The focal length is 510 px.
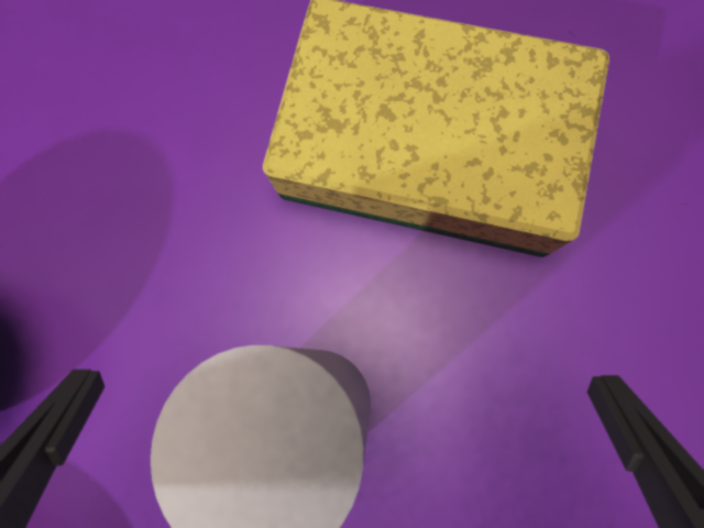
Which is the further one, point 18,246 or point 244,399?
point 18,246

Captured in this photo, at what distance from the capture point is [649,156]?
176 millimetres

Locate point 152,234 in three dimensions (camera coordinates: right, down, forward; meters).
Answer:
(-0.071, -0.010, 0.180)

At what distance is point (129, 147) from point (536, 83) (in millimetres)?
143

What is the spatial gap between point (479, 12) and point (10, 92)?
180 millimetres

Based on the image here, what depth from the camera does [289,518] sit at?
0.266 feet

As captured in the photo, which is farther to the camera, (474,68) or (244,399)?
(474,68)

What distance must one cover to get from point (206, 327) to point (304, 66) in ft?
0.301

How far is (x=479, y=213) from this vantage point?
0.147 m

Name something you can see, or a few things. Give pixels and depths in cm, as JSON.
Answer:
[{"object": "cylinder", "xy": [262, 440], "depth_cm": 8.4}, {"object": "sponge", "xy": [439, 127], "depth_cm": 15.2}]

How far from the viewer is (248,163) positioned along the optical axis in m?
0.183

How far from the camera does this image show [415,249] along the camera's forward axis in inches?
6.87

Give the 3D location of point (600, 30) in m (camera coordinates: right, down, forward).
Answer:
(0.091, -0.086, 0.185)

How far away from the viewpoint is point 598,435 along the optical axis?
0.527ft

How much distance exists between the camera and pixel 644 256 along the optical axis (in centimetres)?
17.0

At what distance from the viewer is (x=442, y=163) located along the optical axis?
0.493 ft

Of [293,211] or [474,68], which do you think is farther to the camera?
[293,211]

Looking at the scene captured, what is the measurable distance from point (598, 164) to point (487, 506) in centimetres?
12.0
